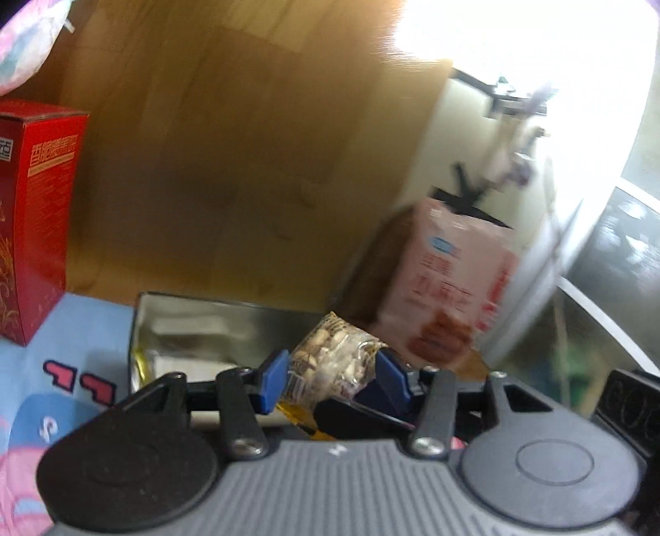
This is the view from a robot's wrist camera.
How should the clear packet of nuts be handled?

Grip it gently to avoid crushing the contents.

What's the z-distance of the surface at (x=102, y=115) from the camera (centimeters)? Tell me briefly.

20.2 cm.

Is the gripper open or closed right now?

The gripper is open, with its blue-padded fingers apart on either side of the clear packet.

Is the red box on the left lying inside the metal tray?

No, it's outside it.

At what distance from the camera does the surface at (x=216, y=314) appear (centimeters)? Tell me briefly.

26.1 cm from the camera.

How much distance separates the camera from the open metal tin at (x=231, y=318) (centimeters)? Answer in a sentence.

The depth is 27.0 cm.

